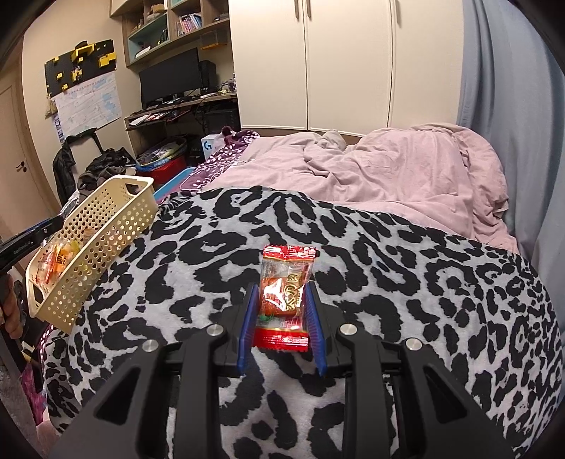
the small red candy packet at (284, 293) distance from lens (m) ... 0.123
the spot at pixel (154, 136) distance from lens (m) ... 2.019
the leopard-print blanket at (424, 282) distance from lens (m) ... 0.195
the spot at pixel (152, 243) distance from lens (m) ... 0.252
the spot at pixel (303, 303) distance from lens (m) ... 0.118
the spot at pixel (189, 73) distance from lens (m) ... 1.265
